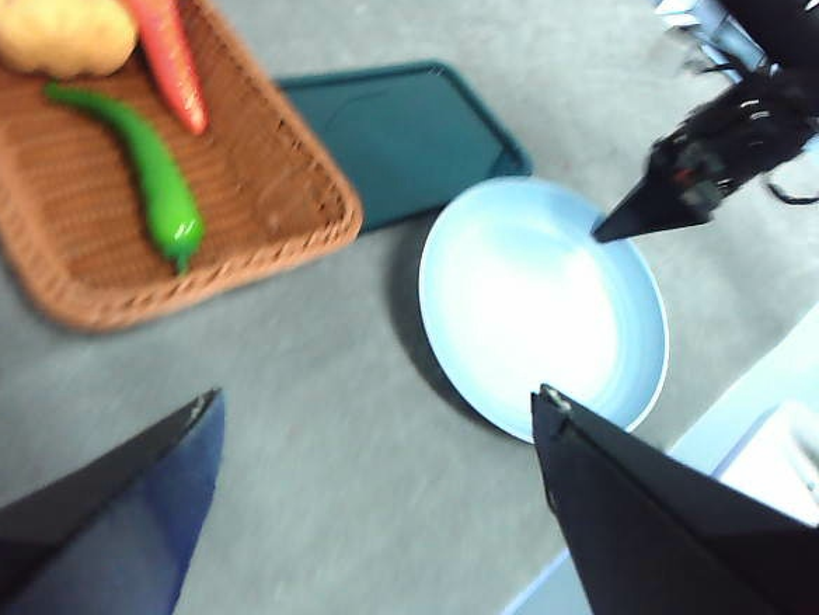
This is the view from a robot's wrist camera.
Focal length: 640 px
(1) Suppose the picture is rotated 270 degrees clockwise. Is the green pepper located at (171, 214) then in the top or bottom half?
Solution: bottom
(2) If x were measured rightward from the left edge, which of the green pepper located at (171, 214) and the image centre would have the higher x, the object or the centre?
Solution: the centre
